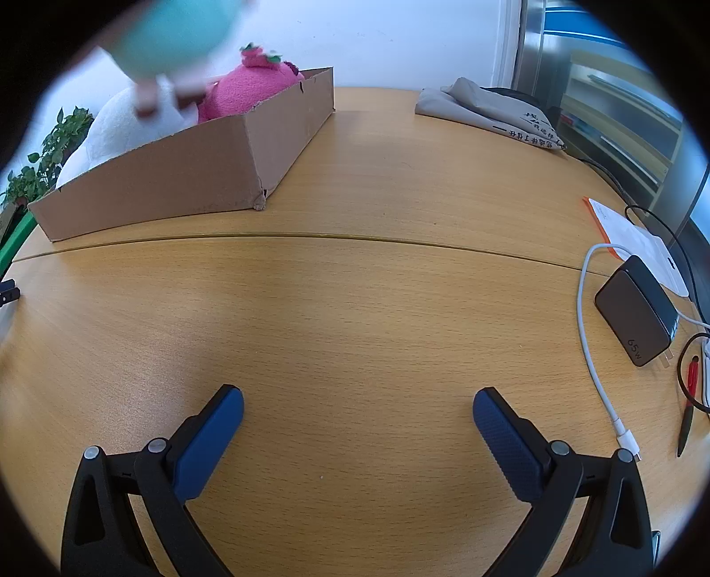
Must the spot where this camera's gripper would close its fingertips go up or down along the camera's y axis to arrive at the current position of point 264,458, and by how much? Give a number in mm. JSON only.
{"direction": "down", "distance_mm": 29}

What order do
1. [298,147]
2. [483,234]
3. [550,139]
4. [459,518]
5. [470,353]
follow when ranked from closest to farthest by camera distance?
[459,518], [470,353], [483,234], [298,147], [550,139]

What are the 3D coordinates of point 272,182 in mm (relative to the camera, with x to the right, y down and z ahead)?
(-72, -105, 207)

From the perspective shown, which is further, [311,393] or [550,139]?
[550,139]

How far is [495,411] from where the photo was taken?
8.2cm

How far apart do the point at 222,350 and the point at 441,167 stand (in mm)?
264

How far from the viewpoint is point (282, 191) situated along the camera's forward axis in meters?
0.218

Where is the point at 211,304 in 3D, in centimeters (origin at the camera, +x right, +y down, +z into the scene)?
(-8.7, -0.1, 14.6)

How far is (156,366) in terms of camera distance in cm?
12.0

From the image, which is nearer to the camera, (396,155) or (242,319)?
(242,319)

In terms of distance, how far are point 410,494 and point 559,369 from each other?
10.5 cm

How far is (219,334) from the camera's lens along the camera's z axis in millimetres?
134

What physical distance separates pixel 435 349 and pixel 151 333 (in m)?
0.166

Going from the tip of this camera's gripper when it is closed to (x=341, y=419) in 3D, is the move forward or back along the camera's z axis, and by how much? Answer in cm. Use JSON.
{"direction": "back", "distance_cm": 1.9}

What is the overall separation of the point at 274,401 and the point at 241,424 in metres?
0.019

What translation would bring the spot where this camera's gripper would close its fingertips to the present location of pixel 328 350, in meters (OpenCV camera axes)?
(-0.015, -0.015, 0.001)

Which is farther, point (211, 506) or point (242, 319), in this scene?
point (242, 319)

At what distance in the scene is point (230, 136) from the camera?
0.476 feet

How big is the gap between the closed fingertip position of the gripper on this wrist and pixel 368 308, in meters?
0.039

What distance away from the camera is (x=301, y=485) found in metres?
0.092

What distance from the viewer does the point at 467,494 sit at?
0.288ft

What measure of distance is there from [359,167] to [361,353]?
0.645ft

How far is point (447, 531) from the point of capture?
7.8cm

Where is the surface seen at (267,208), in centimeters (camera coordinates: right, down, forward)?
(-7.3, -7.9, 20.3)

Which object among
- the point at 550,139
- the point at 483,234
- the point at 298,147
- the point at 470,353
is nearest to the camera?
the point at 470,353

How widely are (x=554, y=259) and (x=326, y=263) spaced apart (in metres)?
0.176

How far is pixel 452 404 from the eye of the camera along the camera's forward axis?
11.3 cm
